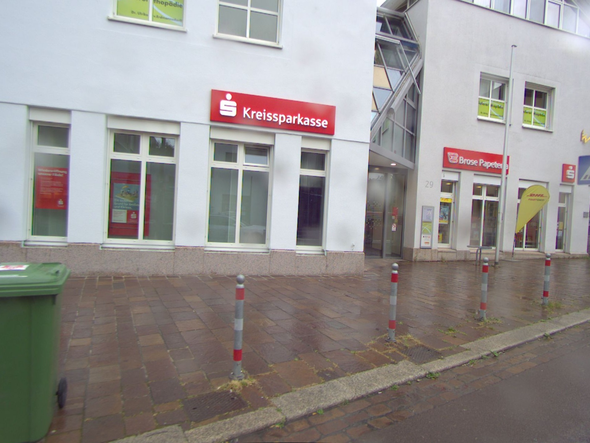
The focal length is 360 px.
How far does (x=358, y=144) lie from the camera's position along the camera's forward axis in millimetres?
8877

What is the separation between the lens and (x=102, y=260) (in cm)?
749

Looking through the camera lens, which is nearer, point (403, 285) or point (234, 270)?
point (234, 270)

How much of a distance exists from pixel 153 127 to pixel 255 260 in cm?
359

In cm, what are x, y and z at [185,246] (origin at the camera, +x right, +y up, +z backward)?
(-240, -52, -791)

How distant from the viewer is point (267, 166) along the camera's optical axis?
8567 mm

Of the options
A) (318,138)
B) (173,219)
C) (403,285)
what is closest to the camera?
(173,219)

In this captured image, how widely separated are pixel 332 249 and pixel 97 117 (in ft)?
19.1

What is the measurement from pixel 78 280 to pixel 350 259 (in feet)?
19.7

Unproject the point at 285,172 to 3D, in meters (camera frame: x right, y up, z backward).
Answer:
(-0.21, 1.10, -8.43)

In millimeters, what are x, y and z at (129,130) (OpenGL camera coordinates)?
(-3655, 1922, -7957)

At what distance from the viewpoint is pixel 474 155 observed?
42.5 feet

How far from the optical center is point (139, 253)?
7657 millimetres

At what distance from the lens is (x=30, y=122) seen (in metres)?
7.33

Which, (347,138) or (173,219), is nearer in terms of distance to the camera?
(173,219)

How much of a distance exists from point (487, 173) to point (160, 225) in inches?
453

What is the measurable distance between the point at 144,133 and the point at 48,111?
1.84 metres

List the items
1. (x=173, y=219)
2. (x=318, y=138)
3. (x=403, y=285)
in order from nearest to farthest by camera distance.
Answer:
(x=173, y=219)
(x=318, y=138)
(x=403, y=285)

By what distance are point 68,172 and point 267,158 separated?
4165 millimetres

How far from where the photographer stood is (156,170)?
325 inches

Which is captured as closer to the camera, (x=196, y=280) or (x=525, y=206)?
(x=196, y=280)

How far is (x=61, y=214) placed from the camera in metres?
7.68

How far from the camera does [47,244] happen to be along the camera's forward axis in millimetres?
7210
